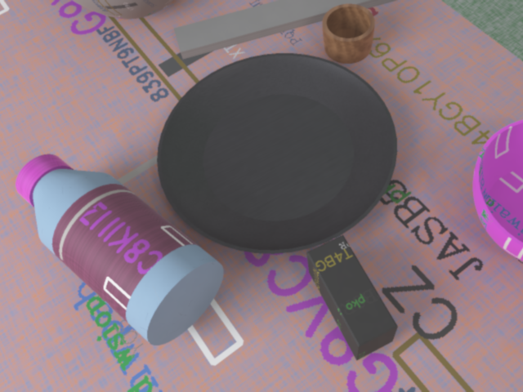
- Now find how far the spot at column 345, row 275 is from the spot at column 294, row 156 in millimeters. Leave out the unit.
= 98
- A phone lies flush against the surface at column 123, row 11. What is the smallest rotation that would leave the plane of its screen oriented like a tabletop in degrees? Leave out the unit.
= 60
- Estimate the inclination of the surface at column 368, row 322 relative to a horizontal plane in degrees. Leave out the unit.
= 0
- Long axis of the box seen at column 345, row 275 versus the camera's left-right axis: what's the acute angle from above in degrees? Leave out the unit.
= 66
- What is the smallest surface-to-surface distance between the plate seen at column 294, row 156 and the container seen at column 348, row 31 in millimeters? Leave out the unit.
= 12
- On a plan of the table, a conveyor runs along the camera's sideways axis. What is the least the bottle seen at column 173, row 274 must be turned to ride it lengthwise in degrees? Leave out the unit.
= 42
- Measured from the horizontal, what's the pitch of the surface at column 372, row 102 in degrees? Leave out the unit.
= 31
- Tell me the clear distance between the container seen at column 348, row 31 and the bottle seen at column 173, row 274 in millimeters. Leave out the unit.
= 163
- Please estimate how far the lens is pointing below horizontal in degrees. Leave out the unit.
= 60
